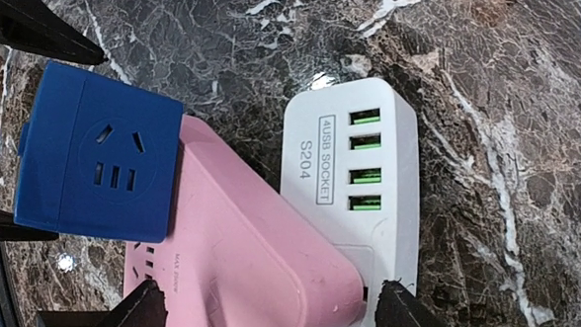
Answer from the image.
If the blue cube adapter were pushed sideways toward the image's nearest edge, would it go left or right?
Left.
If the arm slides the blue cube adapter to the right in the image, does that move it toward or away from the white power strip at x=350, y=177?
Toward.
